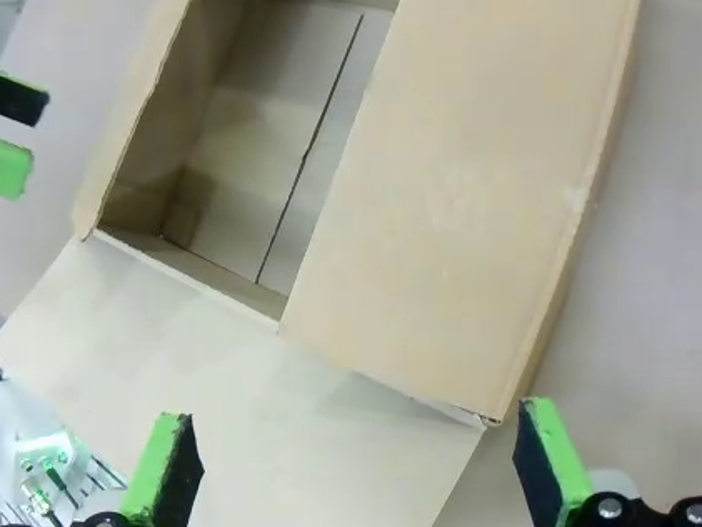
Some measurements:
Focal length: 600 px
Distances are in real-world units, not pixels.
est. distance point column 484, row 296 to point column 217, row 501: 182 mm
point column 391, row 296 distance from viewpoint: 298 mm
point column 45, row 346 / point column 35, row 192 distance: 318 mm
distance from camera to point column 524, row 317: 292 mm
